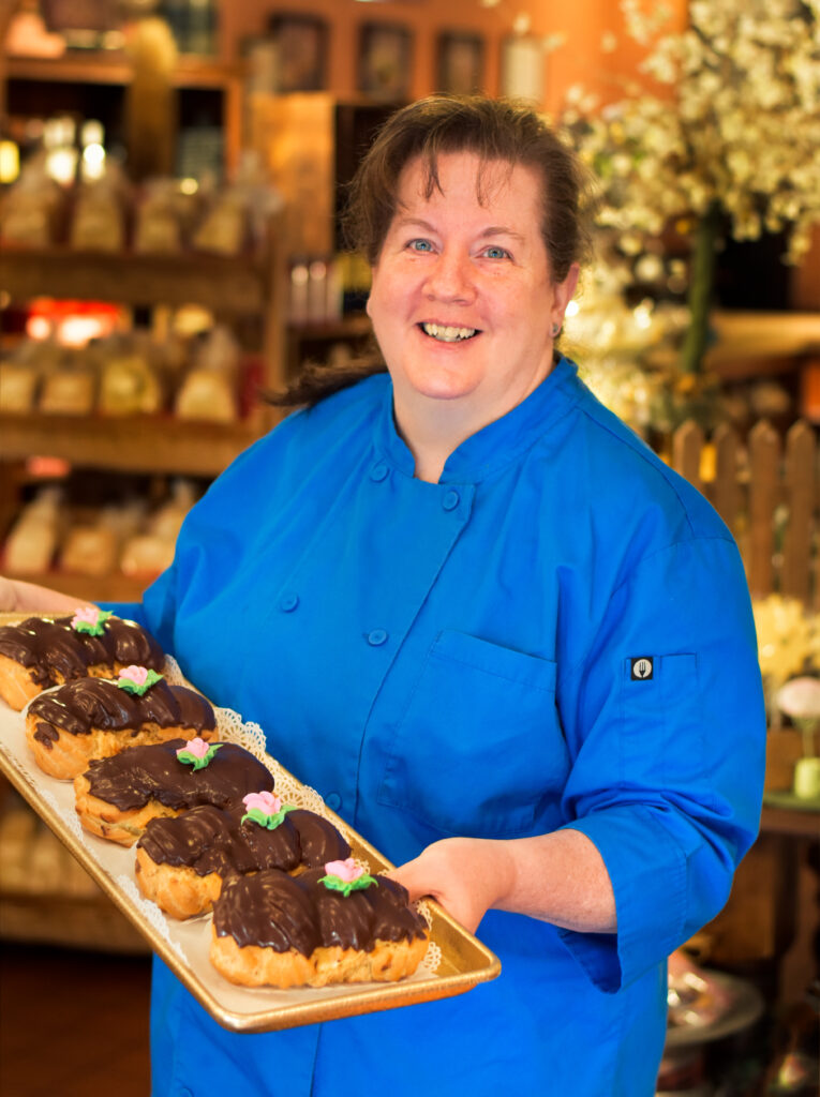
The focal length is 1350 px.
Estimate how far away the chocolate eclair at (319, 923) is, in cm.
125.5
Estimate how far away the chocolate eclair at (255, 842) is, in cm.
144.4
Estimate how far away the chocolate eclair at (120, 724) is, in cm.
177.2
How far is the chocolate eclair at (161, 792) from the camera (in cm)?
160.3
